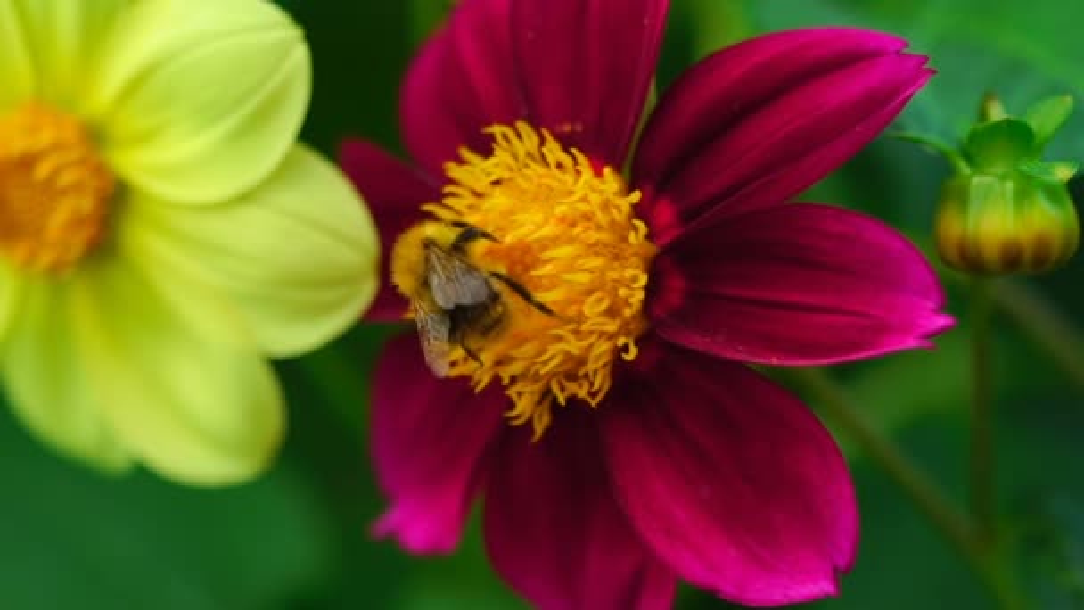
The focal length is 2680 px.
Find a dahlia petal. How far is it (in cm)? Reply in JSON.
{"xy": [772, 118], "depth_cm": 23.9}
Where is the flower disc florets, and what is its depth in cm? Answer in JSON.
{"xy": [555, 266], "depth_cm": 24.9}
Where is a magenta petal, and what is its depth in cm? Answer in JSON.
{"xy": [796, 289], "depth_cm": 23.8}
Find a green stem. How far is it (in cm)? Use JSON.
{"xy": [981, 418], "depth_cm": 25.7}
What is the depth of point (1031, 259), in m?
0.234
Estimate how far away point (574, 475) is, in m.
0.256
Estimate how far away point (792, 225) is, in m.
0.239
